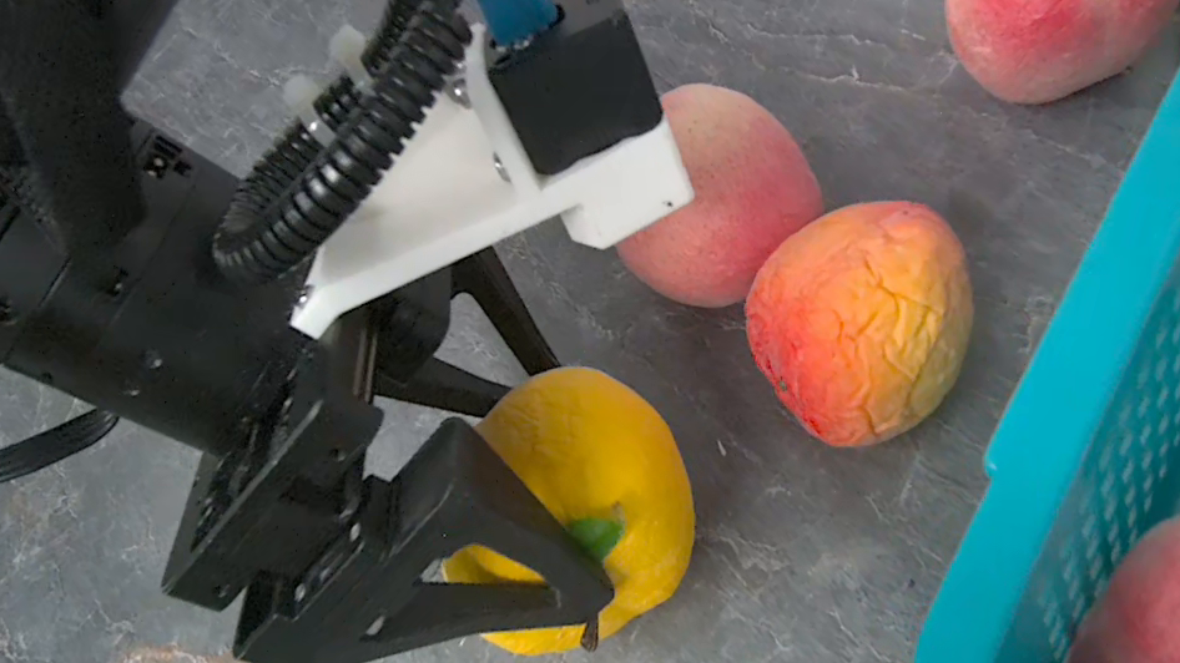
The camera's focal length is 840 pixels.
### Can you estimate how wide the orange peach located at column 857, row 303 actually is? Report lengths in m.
0.066 m

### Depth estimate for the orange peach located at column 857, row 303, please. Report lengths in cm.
23.8 cm

